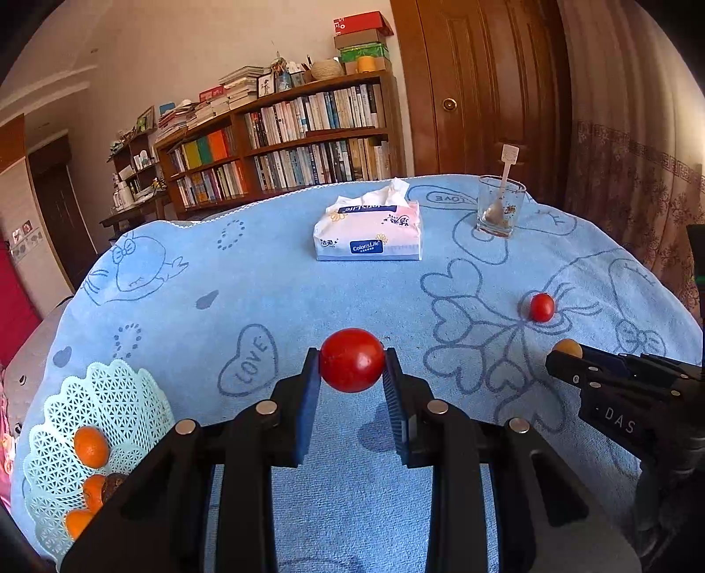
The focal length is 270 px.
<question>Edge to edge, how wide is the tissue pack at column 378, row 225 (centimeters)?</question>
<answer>I'd estimate 12.3 cm.</answer>
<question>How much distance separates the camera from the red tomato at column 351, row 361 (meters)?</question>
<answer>Looks like 0.116 m.</answer>
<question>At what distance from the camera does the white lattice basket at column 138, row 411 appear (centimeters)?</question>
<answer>Its depth is about 16.2 cm.</answer>
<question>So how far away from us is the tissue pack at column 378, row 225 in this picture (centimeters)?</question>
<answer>I'd estimate 30.1 cm.</answer>
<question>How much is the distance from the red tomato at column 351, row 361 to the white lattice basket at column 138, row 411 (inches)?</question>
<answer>approx 8.0 in</answer>
